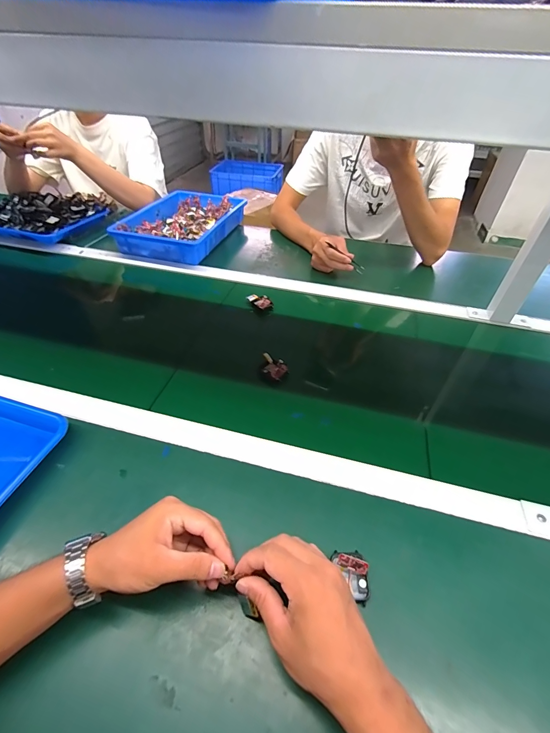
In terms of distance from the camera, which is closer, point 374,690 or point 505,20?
point 505,20

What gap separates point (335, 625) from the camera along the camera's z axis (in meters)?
0.242

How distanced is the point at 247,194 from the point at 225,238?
5.545 feet

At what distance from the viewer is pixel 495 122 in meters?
0.188

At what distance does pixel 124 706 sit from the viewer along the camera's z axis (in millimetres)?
276

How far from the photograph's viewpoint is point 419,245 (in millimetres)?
798

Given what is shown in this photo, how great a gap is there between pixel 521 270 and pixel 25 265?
46.40 inches

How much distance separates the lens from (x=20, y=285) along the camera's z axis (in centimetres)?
97.3

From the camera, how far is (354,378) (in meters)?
1.319

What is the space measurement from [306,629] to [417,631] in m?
0.156

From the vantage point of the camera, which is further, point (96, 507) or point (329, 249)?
point (329, 249)

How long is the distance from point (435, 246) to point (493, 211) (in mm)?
1888

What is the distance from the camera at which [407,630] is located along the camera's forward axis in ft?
1.055

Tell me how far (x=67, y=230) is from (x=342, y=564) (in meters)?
0.964

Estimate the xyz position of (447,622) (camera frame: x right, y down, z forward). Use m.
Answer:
(0.169, 0.252, 0.325)

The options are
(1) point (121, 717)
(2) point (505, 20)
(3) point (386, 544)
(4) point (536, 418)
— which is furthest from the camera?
(4) point (536, 418)

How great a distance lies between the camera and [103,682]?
28.5cm

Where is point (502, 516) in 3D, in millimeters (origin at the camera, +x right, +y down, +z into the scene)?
(271, 179, 395)

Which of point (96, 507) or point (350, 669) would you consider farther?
point (96, 507)

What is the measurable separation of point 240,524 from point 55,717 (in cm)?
21.1

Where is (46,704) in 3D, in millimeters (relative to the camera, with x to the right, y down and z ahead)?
(-188, 278, 273)

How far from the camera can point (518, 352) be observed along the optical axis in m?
0.680

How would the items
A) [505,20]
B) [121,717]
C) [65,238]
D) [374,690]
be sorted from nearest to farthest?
[505,20]
[374,690]
[121,717]
[65,238]
